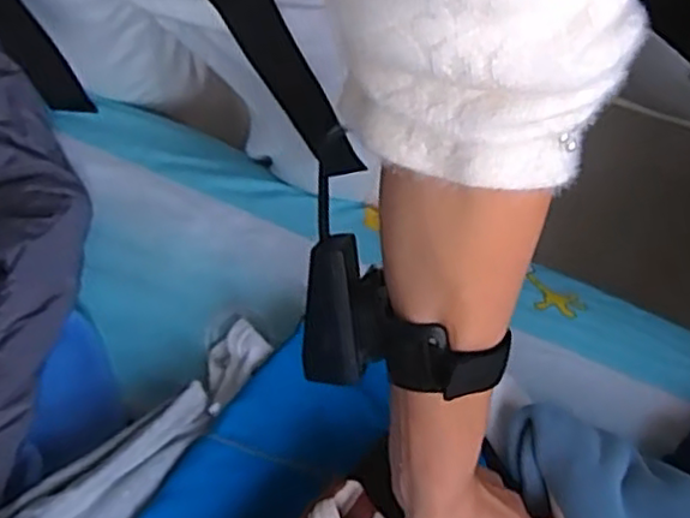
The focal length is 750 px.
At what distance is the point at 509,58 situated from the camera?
231mm

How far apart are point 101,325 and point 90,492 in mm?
166

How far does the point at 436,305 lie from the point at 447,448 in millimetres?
81

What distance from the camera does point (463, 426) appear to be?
1.155 ft

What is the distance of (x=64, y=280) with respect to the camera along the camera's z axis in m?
0.660

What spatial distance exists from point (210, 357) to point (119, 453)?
0.344 feet

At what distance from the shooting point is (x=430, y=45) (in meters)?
0.238

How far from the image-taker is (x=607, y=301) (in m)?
0.619

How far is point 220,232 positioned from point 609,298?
0.344m

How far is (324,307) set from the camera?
1.217 ft

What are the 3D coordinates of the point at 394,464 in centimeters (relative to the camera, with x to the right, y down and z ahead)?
(2.8, 10.9, 39.8)

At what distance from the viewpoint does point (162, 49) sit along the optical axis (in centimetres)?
75.8

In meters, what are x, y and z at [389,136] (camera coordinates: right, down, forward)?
(0.018, -0.044, 0.283)

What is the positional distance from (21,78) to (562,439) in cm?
56.5

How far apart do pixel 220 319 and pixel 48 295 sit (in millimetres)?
121

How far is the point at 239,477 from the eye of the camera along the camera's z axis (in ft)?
1.820

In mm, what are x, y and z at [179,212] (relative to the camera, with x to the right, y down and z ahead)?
(-135, -38, 729)

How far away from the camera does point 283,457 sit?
0.554 m
